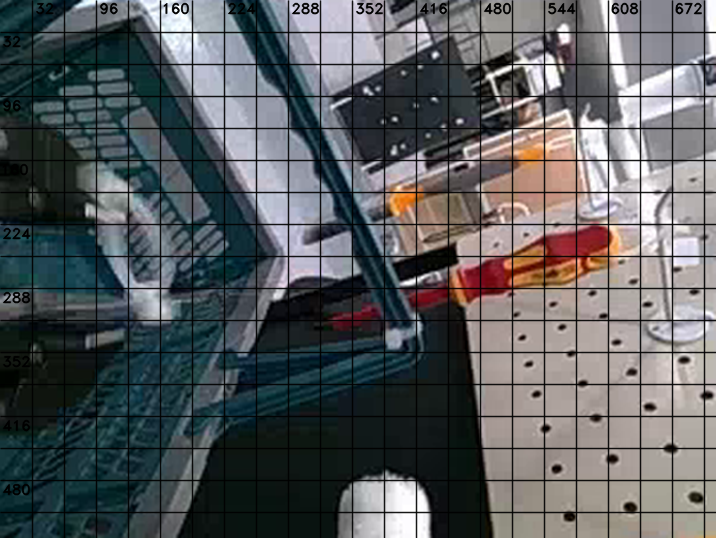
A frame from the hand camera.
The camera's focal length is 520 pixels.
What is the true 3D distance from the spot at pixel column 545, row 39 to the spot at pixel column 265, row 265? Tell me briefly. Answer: Just about 534.8 centimeters.
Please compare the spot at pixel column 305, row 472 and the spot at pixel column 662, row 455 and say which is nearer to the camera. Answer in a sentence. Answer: The spot at pixel column 662, row 455 is nearer.
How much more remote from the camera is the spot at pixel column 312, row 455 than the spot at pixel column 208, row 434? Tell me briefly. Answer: 13.4 centimeters more distance.
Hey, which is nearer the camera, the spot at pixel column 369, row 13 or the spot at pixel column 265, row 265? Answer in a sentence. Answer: The spot at pixel column 265, row 265 sits closer.
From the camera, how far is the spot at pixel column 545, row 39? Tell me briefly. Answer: About 492.2 centimeters.
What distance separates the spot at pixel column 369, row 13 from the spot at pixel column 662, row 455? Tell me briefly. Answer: 450.6 centimeters
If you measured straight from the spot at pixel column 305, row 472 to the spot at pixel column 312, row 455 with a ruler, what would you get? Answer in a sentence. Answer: That's roughly 1.5 centimeters.
